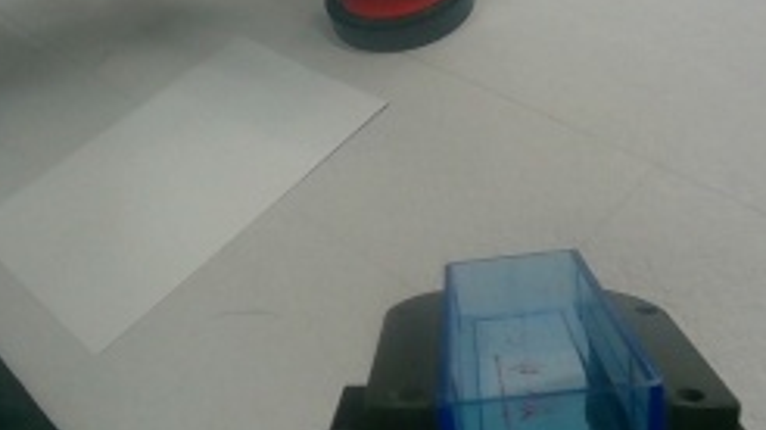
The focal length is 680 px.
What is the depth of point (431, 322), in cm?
10.1
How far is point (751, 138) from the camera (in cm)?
24.0
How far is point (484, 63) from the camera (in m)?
0.29
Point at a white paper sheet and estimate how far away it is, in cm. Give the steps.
Pixel: (122, 219)
Edge pixels: (33, 292), (299, 66)
Size in the image = √((299 - 33)² + (292 - 66)²) = 349 px
Real size ≈ 14.5 cm
Depth = focal length · real size / size in the image = 680 · 14.5 / 349 = 28.3 cm
